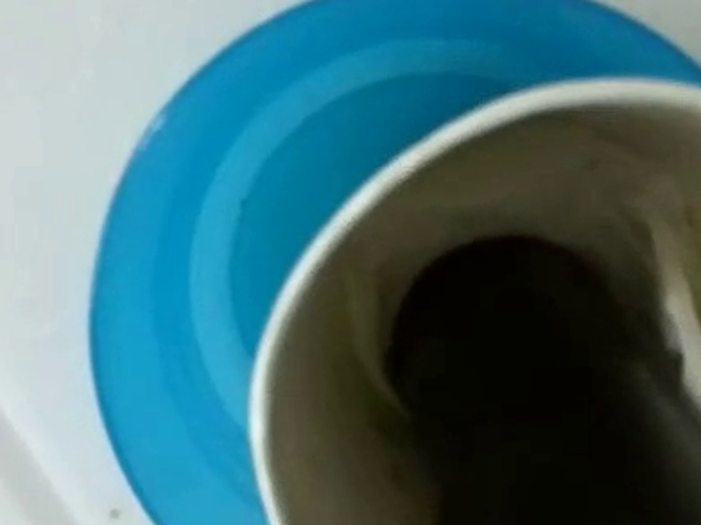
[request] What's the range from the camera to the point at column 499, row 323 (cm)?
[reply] 19.6cm
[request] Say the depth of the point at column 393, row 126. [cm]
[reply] 23.9cm
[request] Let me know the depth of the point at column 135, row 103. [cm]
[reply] 26.1cm
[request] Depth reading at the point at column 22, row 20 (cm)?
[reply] 25.9cm
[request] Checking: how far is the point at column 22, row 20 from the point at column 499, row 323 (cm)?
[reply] 11.6cm
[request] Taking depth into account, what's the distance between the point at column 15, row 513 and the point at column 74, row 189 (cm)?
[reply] 7.0cm
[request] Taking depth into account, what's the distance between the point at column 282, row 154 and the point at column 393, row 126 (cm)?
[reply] 2.0cm
